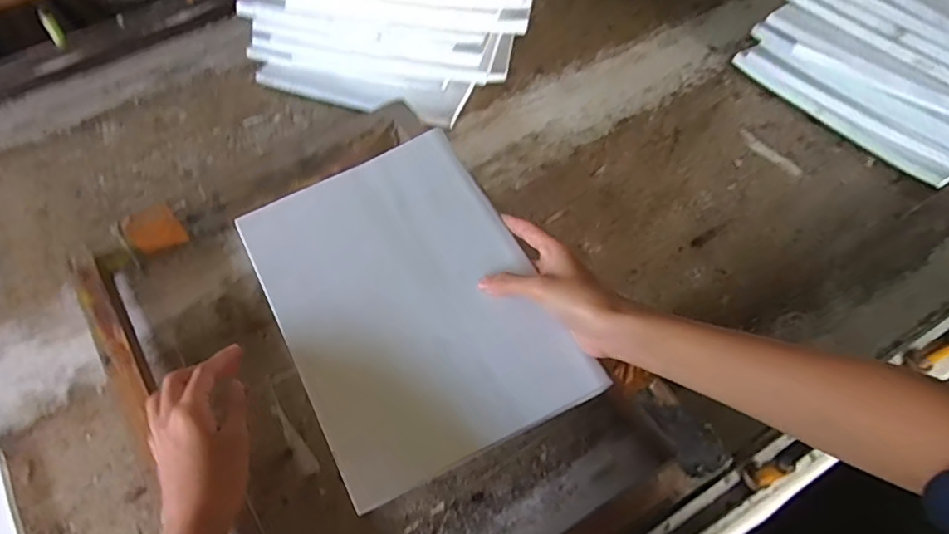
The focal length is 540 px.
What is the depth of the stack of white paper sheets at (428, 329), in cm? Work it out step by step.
Endpoints: (345, 170), (484, 449)
Actual size ≈ 25.5 cm
Size in pixels = sqrt((484 - 345)^2 + (449 - 170)^2) = 312 px
Depth = focal length * actual size / size in pixels = 540 * 25.5 / 312 = 44.1 cm
